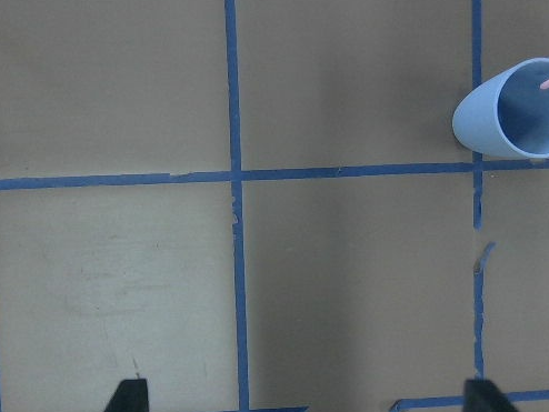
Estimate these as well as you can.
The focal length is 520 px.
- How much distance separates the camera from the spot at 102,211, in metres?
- 0.491 m.
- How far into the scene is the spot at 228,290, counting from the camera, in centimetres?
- 50.5 cm.
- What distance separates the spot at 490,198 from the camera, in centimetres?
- 52.2 cm.
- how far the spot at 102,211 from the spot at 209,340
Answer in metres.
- 0.163 m.
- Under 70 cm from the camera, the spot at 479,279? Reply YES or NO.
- YES.
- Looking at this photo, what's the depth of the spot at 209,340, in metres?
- 0.507 m.
